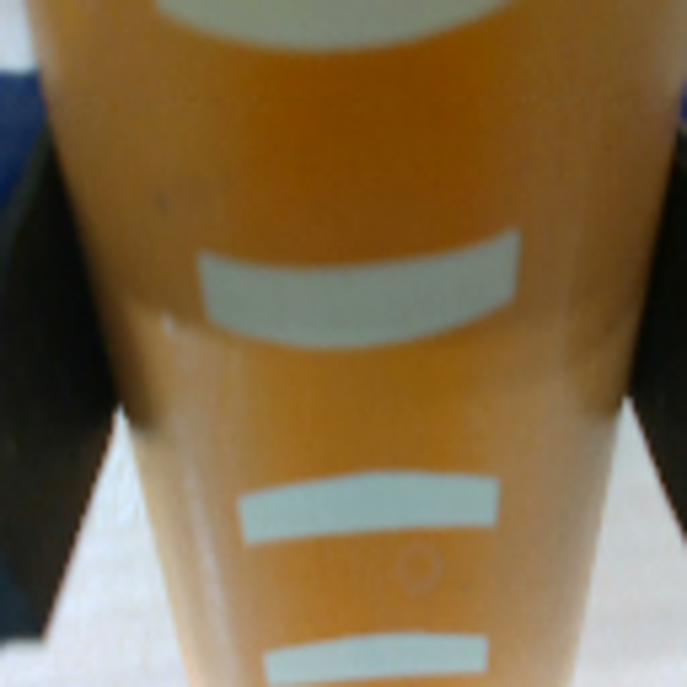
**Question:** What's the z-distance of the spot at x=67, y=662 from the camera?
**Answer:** 10.9 centimeters.

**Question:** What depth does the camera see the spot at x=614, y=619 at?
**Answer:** 10.6 centimeters.

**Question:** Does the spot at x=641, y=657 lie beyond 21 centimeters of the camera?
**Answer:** No.

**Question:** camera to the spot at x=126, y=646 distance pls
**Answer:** 10.7 centimeters.

